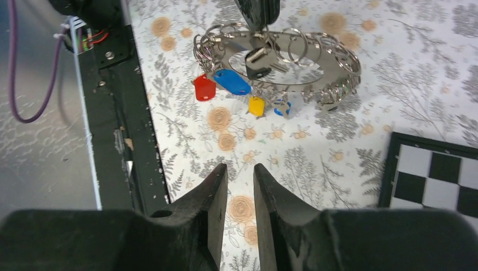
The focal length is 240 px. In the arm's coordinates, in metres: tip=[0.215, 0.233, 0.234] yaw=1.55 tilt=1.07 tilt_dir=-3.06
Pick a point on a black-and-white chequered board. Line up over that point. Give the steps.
Black-and-white chequered board: pixel (430, 174)
Spot straight below the gripper: (270, 178)
Offset right in the picture ≈ 0.210 m
Offset up in the picture ≈ 0.002 m
Picture right, in the arm's axes = (cos(yaw), sin(yaw)) = (cos(1.55), sin(1.55)) = (0.021, 1.000)
Picture up, in the arm's axes = (-sin(yaw), cos(yaw)) = (-1.000, 0.021)
Move = offset right × picture right + offset up × picture up = 0.210 × (0.021, 1.000) + 0.002 × (-1.000, 0.021) = (0.002, 0.210) m
New position = tip + move = (0.215, 0.233) + (0.002, 0.210) = (0.217, 0.443) m
Distance to move = √(0.002² + 0.210²) = 0.210 m
Lined up to begin with (within 0.02 m)? 0.210 ≥ 0.02, so no
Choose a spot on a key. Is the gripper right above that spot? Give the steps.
Key: pixel (261, 57)
Spot straight below the gripper: (270, 178)
Offset right in the picture ≈ 0.013 m (measured parallel to the ground, though from here the point appears left of the landing spot)
Offset up in the picture ≈ 0.075 m
Picture right, in the arm's axes = (cos(yaw), sin(yaw)) = (cos(1.55), sin(1.55)) = (0.021, 1.000)
Picture up, in the arm's axes = (-sin(yaw), cos(yaw)) = (-1.000, 0.021)
Move = offset right × picture right + offset up × picture up = 0.013 × (0.021, 1.000) + 0.075 × (-1.000, 0.021) = (-0.075, 0.015) m
New position = tip + move = (0.215, 0.233) + (-0.075, 0.015) = (0.140, 0.248) m
Distance to move = √((-0.075)² + 0.015²) = 0.076 m
Lined up (within 0.02 m)? 0.076 ≥ 0.02, so no
